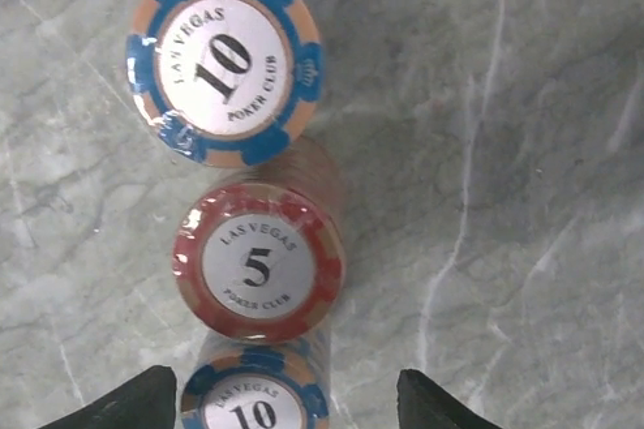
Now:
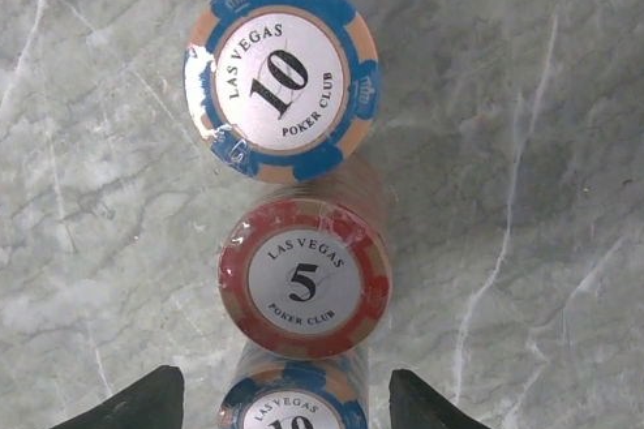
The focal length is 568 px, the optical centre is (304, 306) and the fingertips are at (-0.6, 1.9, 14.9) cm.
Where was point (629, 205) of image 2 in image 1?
[580, 184]
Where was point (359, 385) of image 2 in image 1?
[319, 369]
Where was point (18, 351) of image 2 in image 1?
out of view
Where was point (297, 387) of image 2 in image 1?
[256, 372]
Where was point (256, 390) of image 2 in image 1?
[216, 377]
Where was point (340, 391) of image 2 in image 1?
[299, 375]
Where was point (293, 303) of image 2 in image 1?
[248, 288]
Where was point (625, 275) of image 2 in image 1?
[580, 254]
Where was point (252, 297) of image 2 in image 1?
[207, 284]
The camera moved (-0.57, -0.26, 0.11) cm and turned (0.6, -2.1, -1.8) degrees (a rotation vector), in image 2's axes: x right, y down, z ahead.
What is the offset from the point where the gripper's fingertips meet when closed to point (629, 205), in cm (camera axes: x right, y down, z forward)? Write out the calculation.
In image 1: (580, 184)
Lens distortion: small
With the camera's turn undone = (580, 184) rotated by (-0.6, 2.1, 1.8) degrees = (609, 197)
Parallax in x = 609 − 629 = -20 px
Pixels from centre = 609 − 304 = 305 px
Depth = (focal length × move right − pixels from centre × move ahead) / parallax = (568 × (-0.57) − 305 × 0.11) / (-20) = (-323.76 − 33.55) / (-20) = -357.31 / (-20) = 17.9 cm
Right of the camera = (x − centre x) × depth / focal length = (629 − 304) × 17.9 / 568 = 10.2 cm
Down from the camera = (y − centre y) × depth / focal length = (205 − 306) × 17.9 / 568 = -3.2 cm
From the fingertips = (right, down, depth) − fingertips = (10.2, -3.2, 17.9) − (-0.6, 1.9, 14.9) = (10.8, -5.1, 3.0) cm
If I closed now, would that point be between the fingertips? no
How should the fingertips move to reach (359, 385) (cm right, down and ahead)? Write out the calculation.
In image 1: (319, 369)
Lens distortion: small
With the camera's turn undone = (319, 369) rotated by (-0.6, 2.1, 1.8) degrees = (338, 376)
Parallax in x = 338 − 359 = -21 px
Pixels from centre = 338 − 304 = 34 px
Depth = (focal length × move right − pixels from centre × move ahead) / parallax = (568 × (-0.57) − 34 × 0.11) / (-21) = (-323.76 − 3.74) / (-21) = -327.5 / (-21) = 15.6 cm
Right of the camera = (x − centre x) × depth / focal length = (359 − 304) × 15.6 / 568 = 1.5 cm
Down from the camera = (y − centre y) × depth / focal length = (385 − 306) × 15.6 / 568 = 2.2 cm
From the fingertips = (right, down, depth) − fingertips = (1.5, 2.2, 15.6) − (-0.6, 1.9, 14.9) = (2.1, 0.3, 0.7) cm
If I closed now, would that point be between the fingertips? maybe
